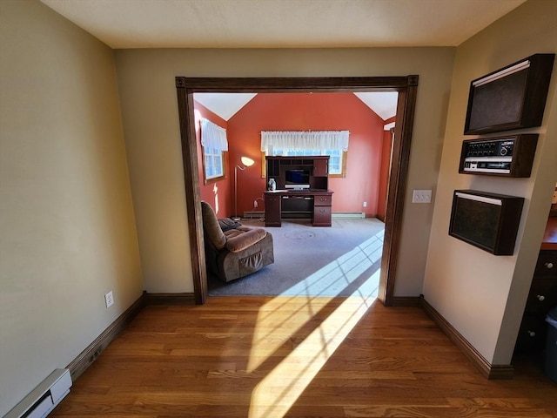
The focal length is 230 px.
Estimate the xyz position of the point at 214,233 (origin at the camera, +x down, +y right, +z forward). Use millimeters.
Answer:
(276, -713, 2566)

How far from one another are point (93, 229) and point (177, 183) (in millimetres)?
691

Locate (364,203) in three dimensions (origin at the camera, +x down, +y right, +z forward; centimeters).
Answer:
(-15, 221, 595)

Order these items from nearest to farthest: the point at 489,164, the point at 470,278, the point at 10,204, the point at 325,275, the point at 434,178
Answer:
1. the point at 10,204
2. the point at 489,164
3. the point at 470,278
4. the point at 434,178
5. the point at 325,275

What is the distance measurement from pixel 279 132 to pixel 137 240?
4272mm

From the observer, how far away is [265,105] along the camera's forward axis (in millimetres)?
5539

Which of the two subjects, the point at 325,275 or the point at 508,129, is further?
the point at 325,275

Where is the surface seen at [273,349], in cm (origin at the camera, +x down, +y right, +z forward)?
(106, -4, 173)

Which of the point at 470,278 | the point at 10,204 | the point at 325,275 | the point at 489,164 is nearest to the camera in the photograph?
the point at 10,204

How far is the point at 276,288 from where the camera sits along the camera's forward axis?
2.58 meters

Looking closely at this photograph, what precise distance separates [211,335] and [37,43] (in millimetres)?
2191

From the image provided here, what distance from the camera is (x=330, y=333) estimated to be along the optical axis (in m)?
1.90

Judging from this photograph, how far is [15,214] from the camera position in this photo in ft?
3.82

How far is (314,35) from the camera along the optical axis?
165cm

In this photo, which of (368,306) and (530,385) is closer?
(530,385)

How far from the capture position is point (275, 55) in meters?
1.85

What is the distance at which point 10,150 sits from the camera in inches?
45.2

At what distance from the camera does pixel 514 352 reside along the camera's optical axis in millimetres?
1650

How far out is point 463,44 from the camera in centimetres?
173

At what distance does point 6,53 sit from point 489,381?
3.29 m

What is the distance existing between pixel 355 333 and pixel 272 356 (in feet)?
2.36

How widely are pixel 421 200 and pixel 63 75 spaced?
278cm

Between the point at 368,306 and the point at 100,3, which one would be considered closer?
the point at 100,3
